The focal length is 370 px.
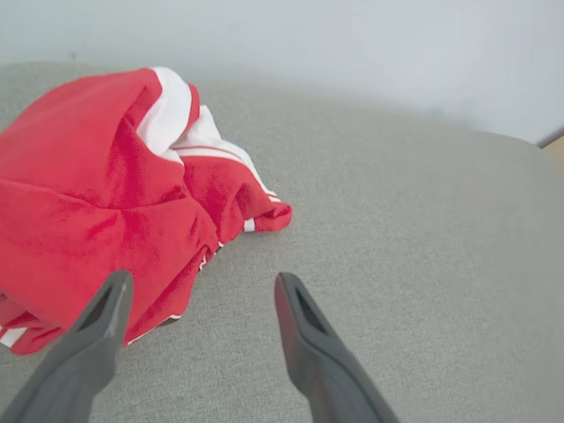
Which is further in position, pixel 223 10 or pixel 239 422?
pixel 223 10

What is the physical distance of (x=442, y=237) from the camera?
1.342ft

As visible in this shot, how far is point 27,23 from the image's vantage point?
0.40 m

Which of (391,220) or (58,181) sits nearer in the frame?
(58,181)

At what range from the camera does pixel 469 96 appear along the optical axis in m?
0.69

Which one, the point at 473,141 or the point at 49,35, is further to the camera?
the point at 473,141

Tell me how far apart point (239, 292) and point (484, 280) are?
26.9cm

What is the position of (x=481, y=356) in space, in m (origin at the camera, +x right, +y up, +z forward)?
(0.179, -0.131, 0.347)

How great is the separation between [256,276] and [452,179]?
0.984ft

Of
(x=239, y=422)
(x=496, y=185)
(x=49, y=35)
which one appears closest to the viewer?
(x=239, y=422)

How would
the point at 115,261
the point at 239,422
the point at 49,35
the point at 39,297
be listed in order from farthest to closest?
the point at 49,35 > the point at 239,422 > the point at 115,261 > the point at 39,297

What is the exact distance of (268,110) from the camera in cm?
40.6

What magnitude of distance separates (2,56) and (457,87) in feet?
2.23

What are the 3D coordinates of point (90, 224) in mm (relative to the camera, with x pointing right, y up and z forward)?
(-84, -5, 149)

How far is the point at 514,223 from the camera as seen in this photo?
48.8 centimetres

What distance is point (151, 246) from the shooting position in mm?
170

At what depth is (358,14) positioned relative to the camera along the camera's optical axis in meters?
0.52

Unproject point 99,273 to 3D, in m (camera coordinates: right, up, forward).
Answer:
(-0.082, -0.027, 0.149)

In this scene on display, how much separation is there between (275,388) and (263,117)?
0.878ft

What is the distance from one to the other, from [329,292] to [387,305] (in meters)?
0.06

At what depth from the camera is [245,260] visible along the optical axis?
291mm

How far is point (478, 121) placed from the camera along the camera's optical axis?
753mm

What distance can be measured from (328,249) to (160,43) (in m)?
0.35
